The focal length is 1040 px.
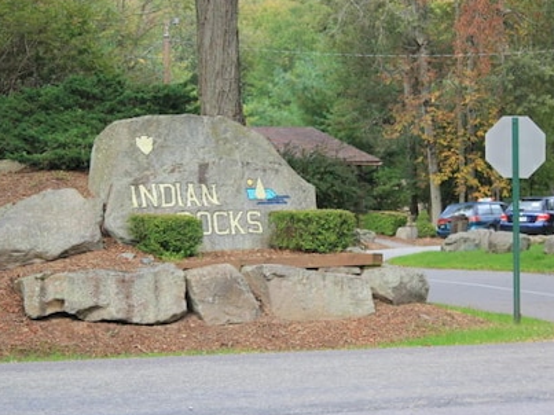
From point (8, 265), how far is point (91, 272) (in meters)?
1.33

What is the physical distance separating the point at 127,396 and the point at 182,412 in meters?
0.81

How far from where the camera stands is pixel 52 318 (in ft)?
41.7

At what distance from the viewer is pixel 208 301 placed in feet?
43.8

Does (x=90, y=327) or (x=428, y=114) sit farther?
(x=428, y=114)

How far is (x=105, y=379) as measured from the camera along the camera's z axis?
29.5 ft

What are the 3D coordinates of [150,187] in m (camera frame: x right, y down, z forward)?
(-1.81, -0.28, 14.79)

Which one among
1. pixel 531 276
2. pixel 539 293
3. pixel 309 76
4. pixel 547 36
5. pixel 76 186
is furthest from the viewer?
pixel 309 76

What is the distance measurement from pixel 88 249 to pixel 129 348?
2.15 metres

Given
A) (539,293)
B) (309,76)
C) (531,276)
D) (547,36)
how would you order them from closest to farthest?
(539,293) < (531,276) < (547,36) < (309,76)

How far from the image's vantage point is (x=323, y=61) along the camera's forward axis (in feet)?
210

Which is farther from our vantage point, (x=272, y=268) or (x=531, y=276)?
(x=531, y=276)

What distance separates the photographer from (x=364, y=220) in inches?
1891

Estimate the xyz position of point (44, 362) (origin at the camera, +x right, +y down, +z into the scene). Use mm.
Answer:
(-2447, 1631, 10856)

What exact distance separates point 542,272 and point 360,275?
14294mm

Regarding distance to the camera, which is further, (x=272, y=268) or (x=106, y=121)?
(x=106, y=121)

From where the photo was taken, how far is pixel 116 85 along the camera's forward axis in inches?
728

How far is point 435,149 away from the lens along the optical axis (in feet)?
163

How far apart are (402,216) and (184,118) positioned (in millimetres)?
34573

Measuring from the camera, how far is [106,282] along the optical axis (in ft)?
42.2

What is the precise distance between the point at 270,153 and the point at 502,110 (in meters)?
33.0

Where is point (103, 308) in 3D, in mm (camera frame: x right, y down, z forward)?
(-2152, 1256, 12830)

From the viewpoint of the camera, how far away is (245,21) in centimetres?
7845
